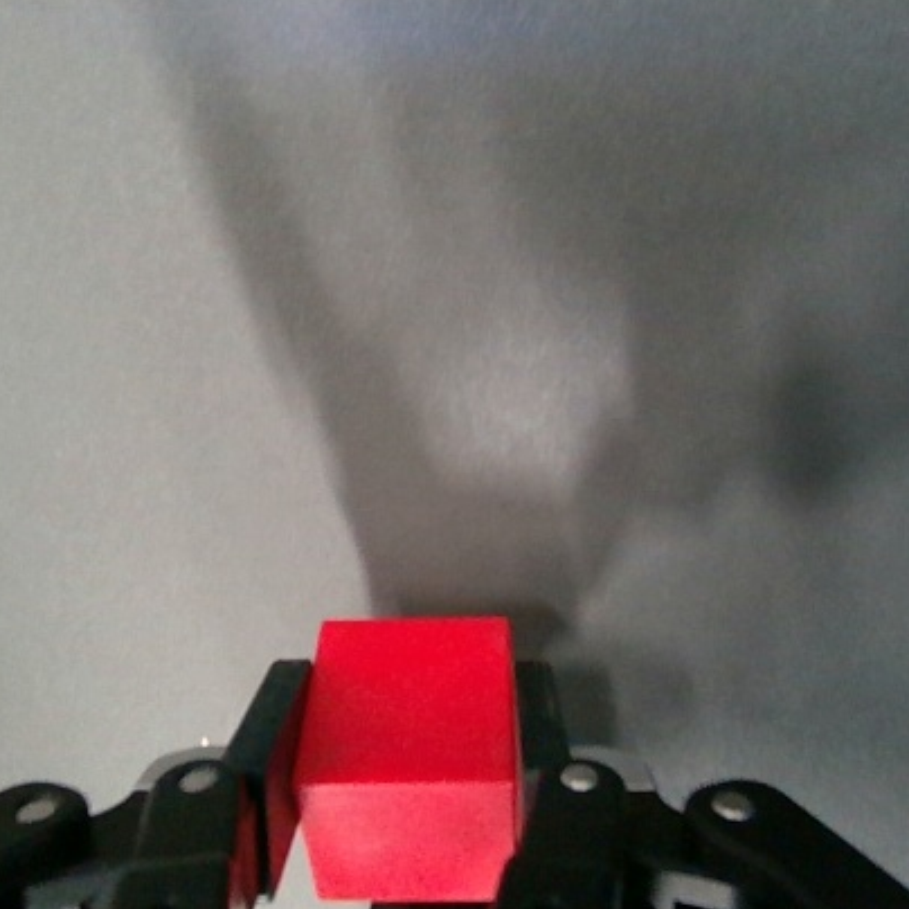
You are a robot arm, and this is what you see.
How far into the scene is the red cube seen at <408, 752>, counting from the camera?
roughly 5.2 in
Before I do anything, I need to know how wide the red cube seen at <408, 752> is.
roughly 1.4 in
